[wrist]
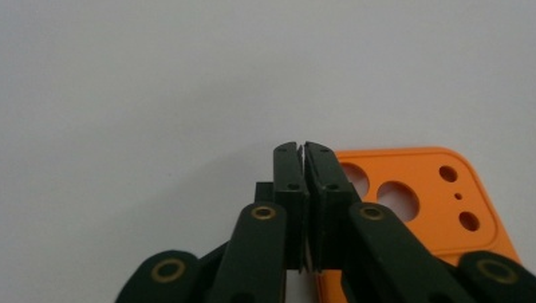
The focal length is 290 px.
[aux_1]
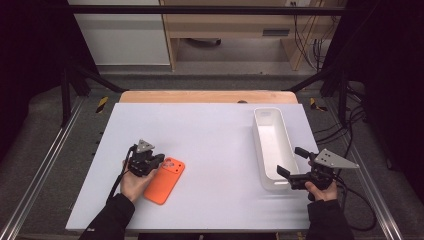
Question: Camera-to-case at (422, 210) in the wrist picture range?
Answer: 0.114 m.

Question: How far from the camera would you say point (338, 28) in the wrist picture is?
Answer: 0.188 m.

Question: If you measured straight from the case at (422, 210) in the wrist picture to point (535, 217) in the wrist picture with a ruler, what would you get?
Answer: 0.060 m.

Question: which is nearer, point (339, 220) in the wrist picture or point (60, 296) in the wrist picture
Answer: Point (339, 220) in the wrist picture.

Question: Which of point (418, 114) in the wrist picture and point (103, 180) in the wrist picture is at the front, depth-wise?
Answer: Point (103, 180) in the wrist picture.

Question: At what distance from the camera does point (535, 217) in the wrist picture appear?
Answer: 0.128 m.

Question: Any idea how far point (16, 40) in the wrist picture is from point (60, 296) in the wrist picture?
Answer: 0.149 m.

